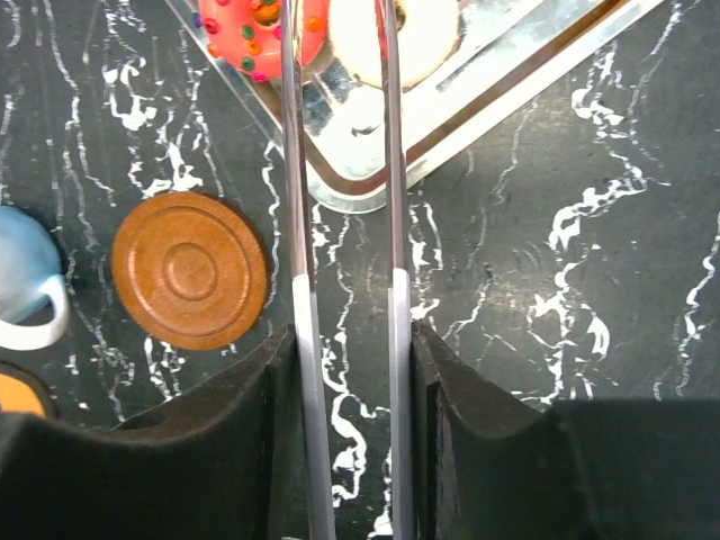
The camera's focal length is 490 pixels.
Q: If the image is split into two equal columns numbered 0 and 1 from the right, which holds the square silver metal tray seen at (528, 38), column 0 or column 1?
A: column 0
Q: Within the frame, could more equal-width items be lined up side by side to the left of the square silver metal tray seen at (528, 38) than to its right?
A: yes
